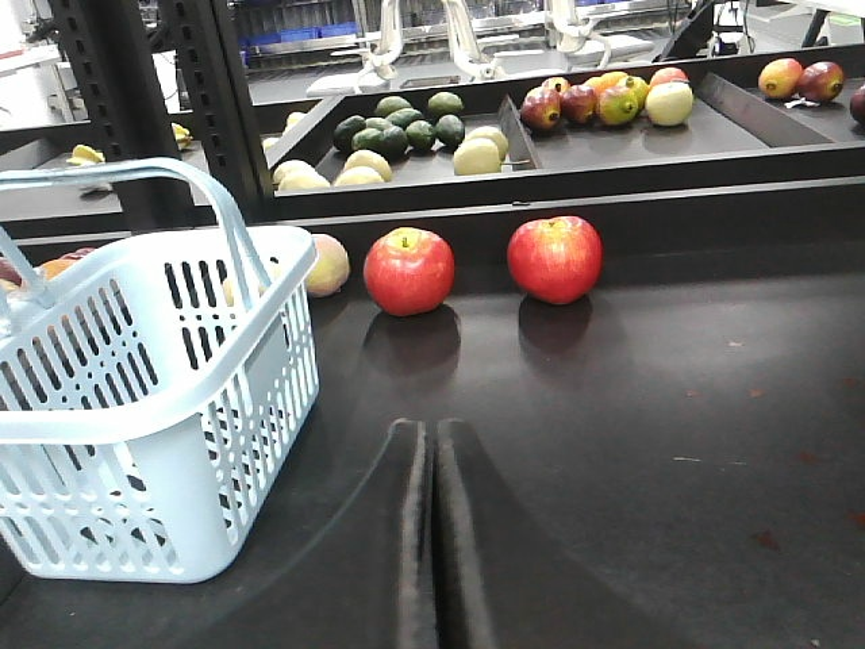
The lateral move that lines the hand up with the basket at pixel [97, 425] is 16.3 cm left.
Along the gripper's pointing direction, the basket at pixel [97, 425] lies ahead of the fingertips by 19.5 cm.
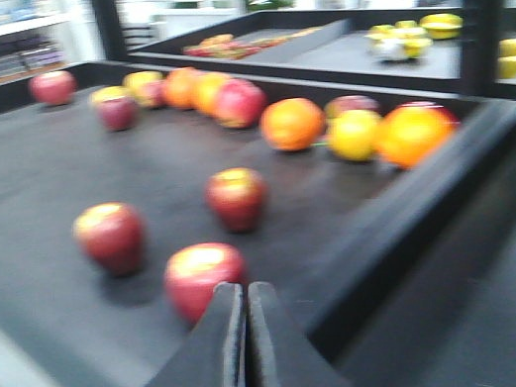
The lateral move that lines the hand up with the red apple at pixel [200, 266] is 3.6 cm left.
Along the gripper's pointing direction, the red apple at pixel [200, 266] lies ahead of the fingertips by 30.8 cm.
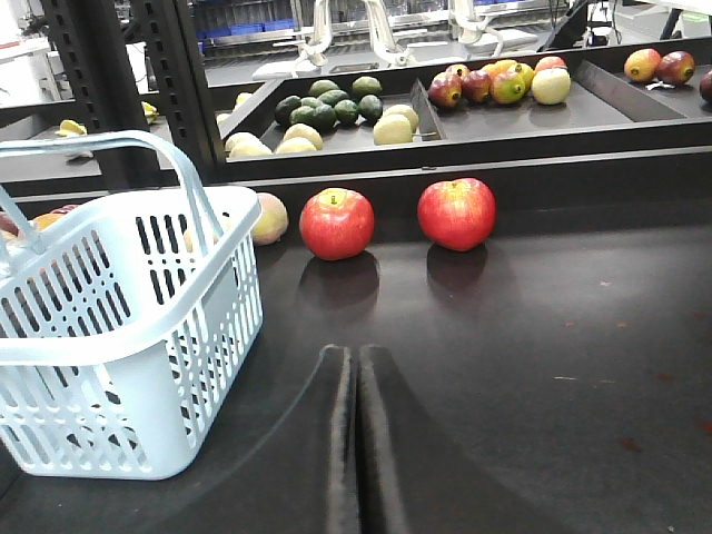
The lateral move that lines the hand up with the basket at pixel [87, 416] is 18.5 cm left.
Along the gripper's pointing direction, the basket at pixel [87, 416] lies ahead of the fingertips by 22.6 cm.
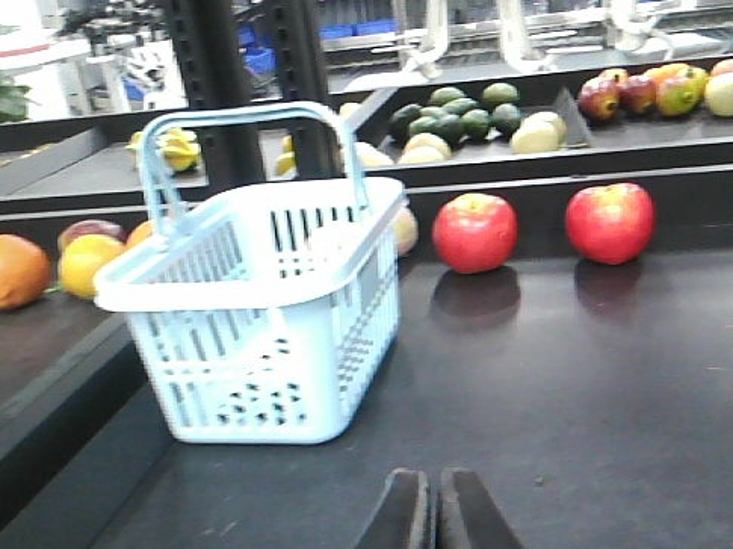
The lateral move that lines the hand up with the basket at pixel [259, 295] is 11.3 cm left.
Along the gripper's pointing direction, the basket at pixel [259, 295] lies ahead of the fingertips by 38.9 cm.
